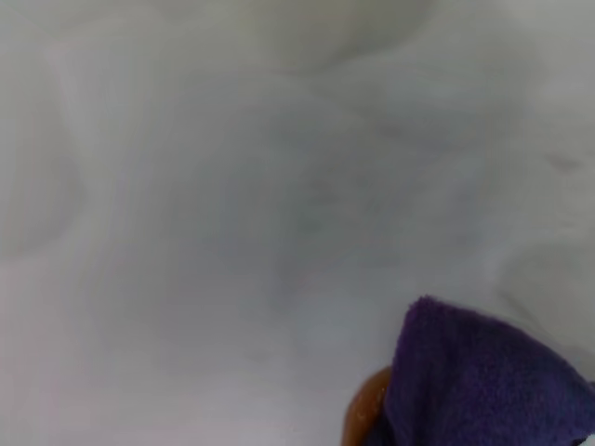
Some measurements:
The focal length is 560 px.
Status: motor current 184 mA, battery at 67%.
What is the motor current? 184 mA
For this image, determine the depth of the pale tabletop at (233, 233). Measure in cm. Round it. Answer in JSON. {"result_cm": 23}
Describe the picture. A blurry, pale grey-white surface fills most of the view, with a dark purple fuzzy cloth and a shiny brown rounded thing at the lower right.
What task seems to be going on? It looks like a surface may be getting wiped with a cloth, though the photo doesn't make it certain.
How far does the surface at (476, 243) lie from the point of view of this shot (cm)? Round it. Answer in JSON. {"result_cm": 22}
